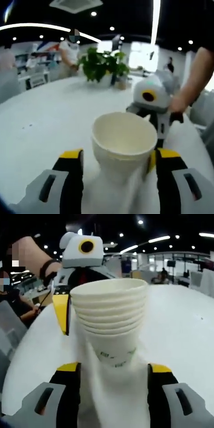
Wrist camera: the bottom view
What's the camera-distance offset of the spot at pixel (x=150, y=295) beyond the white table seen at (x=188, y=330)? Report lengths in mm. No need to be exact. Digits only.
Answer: 243
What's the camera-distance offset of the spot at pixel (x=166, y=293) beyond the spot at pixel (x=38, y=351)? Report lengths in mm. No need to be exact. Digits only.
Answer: 273
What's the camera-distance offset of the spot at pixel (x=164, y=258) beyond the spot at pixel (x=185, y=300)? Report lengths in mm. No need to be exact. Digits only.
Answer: 3795
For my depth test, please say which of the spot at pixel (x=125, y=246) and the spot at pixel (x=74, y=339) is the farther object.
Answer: spot at pixel (x=125, y=246)
